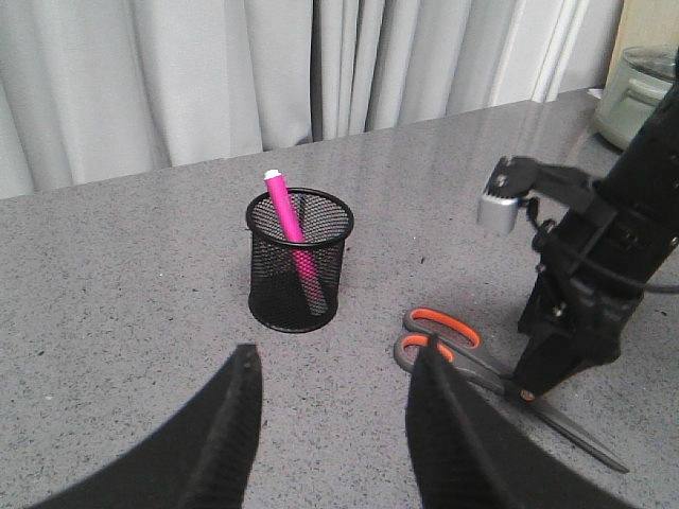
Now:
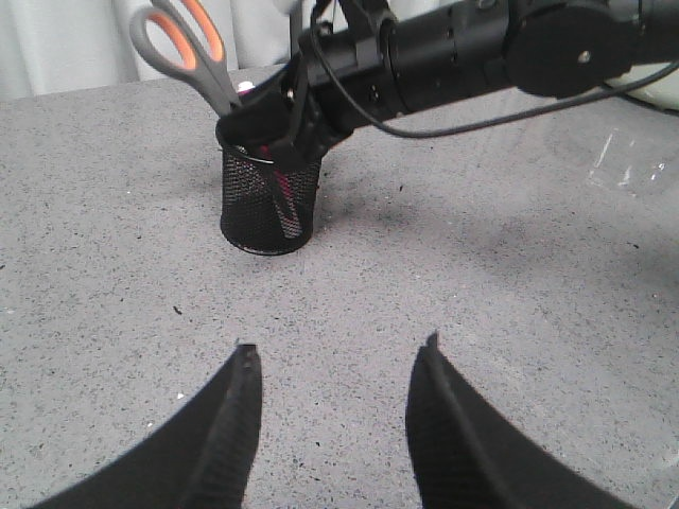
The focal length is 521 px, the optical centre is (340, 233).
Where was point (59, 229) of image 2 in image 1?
[96, 313]
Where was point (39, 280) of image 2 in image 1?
[76, 365]
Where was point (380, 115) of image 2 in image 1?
moved
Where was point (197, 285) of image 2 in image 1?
hidden
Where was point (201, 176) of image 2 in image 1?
[229, 256]
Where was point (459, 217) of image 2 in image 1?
[482, 289]
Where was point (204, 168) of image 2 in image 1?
[231, 248]
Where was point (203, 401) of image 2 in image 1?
on the gripper
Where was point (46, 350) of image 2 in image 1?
[81, 436]
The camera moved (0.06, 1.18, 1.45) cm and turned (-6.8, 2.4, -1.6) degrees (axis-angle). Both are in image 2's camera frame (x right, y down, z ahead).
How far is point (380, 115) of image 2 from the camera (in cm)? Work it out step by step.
In image 1: it moved, so can't triangulate
Estimated depth ≈ 32.6 cm
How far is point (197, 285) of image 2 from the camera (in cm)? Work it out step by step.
In image 1: hidden, so can't triangulate
Estimated depth ≈ 39.9 cm
